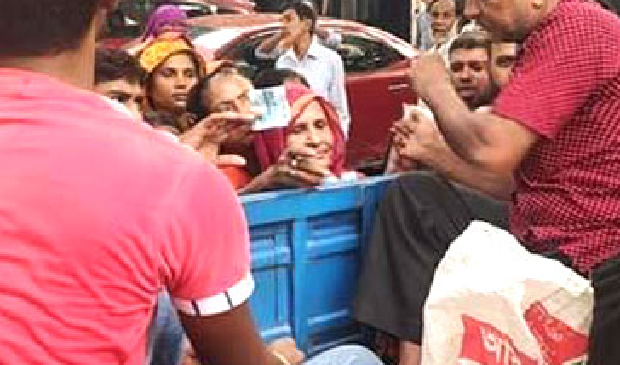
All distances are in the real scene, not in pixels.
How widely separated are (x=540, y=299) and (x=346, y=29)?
5887mm

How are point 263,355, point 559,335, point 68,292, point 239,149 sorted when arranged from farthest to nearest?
point 239,149 → point 559,335 → point 263,355 → point 68,292

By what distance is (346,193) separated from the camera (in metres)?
2.72

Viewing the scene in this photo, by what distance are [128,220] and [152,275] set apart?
89 millimetres

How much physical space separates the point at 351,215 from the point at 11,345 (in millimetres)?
1644

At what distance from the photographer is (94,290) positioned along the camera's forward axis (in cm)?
124

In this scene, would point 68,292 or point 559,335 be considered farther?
point 559,335

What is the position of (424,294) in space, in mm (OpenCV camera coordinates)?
(304, 295, 2695)

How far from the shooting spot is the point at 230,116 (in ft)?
9.73

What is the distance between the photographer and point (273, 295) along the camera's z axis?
2.55m

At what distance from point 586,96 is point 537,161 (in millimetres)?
212

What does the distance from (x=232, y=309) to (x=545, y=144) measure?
1387 millimetres

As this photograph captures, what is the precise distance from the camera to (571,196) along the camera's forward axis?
2537mm

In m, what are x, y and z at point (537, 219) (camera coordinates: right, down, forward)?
(0.59, 0.09, 2.63)

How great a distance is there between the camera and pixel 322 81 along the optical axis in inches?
257

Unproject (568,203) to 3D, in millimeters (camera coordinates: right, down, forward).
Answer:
(644, 53, 2543)

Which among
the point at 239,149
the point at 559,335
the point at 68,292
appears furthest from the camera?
the point at 239,149

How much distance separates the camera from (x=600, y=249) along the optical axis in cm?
246

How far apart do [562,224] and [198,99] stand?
1527mm

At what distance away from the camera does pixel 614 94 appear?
2520 millimetres

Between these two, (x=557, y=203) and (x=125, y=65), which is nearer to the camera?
(x=557, y=203)

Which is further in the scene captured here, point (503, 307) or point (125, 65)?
point (125, 65)

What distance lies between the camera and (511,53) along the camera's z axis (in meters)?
3.79
